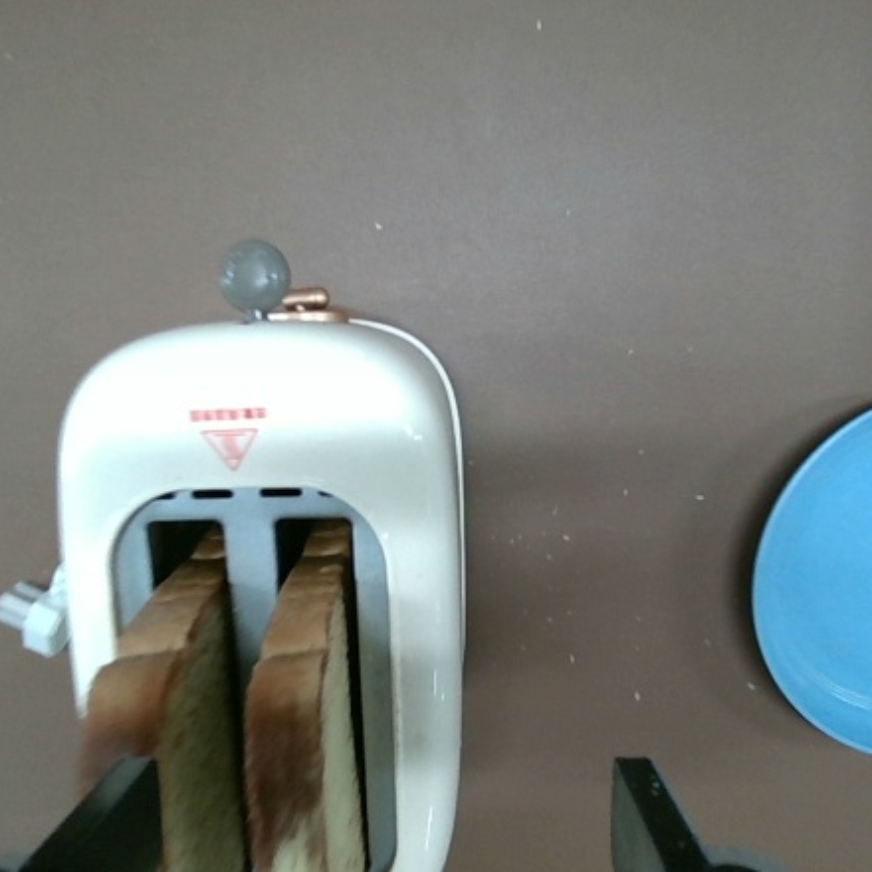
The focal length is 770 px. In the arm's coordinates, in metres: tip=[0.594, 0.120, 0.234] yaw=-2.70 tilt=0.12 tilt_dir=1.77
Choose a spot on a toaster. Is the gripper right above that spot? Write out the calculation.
Toaster: pixel (296, 415)
Where the gripper would land: (412, 621)
Offset right in the picture ≈ -0.034 m
Offset up in the picture ≈ 0.067 m
Picture right, in the arm's axes = (cos(yaw), sin(yaw)) = (cos(-2.70), sin(-2.70)) = (-0.904, -0.427)
Picture up, in the arm's axes = (-sin(yaw), cos(yaw)) = (0.427, -0.904)
Move = offset right · picture right + offset up · picture up = -0.034 · (-0.904, -0.427) + 0.067 · (0.427, -0.904) = (0.059, -0.046) m
New position = tip + move = (0.594, 0.120) + (0.059, -0.046) = (0.653, 0.074) m
Length of the move = √(0.059² + (-0.046)²) = 0.075 m
Lined up (within 0.02 m)? 0.075 ≥ 0.02, so no
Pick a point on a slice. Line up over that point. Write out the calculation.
Slice: pixel (300, 738)
Where the gripper would land: (412, 621)
Offset right in the picture ≈ -0.024 m
Offset up in the picture ≈ -0.005 m
Picture right, in the arm's axes = (cos(yaw), sin(yaw)) = (cos(-2.70), sin(-2.70)) = (-0.904, -0.427)
Picture up, in the arm's axes = (-sin(yaw), cos(yaw)) = (0.427, -0.904)
Move = offset right · picture right + offset up · picture up = -0.024 · (-0.904, -0.427) + (-0.005) · (0.427, -0.904) = (0.020, 0.015) m
New position = tip + move = (0.594, 0.120) + (0.020, 0.015) = (0.614, 0.135) m
Length of the move = √(0.020² + 0.015²) = 0.025 m
Lined up before moving (within 0.02 m)? 0.025 ≥ 0.02, so no
